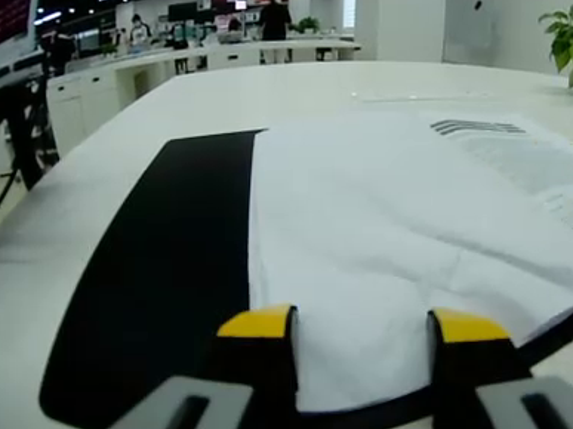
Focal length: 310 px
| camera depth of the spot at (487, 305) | 4.3 inches |
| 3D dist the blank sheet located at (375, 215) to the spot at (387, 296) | 2.6 inches |
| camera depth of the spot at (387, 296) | 5.1 inches |
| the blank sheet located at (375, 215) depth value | 7.2 inches |
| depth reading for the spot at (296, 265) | 6.2 inches |
